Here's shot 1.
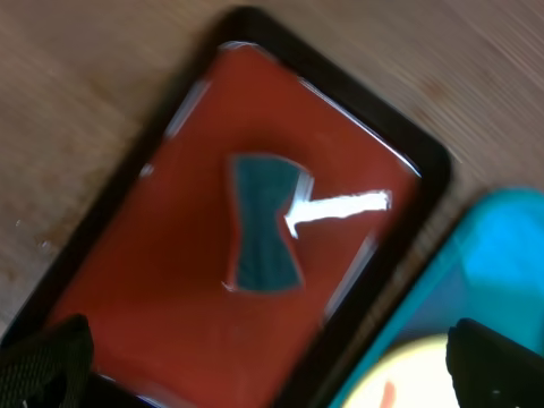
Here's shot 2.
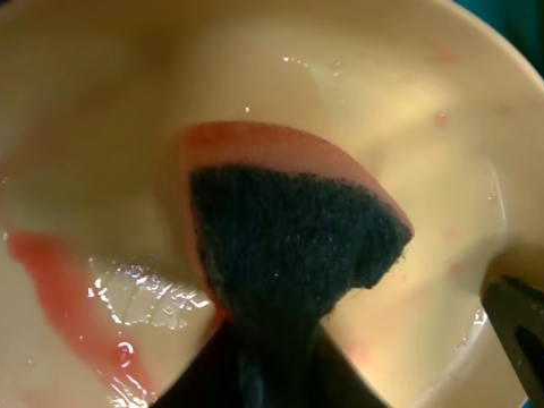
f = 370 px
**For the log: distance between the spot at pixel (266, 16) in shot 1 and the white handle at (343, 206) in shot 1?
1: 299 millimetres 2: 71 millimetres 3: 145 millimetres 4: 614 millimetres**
3: 145 millimetres

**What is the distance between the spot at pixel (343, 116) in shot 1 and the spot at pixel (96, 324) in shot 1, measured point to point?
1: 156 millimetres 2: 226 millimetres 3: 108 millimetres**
2: 226 millimetres

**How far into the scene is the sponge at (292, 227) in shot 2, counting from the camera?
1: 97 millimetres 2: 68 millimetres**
2: 68 millimetres

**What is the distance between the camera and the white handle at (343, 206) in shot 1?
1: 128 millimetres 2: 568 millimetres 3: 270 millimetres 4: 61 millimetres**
3: 270 millimetres

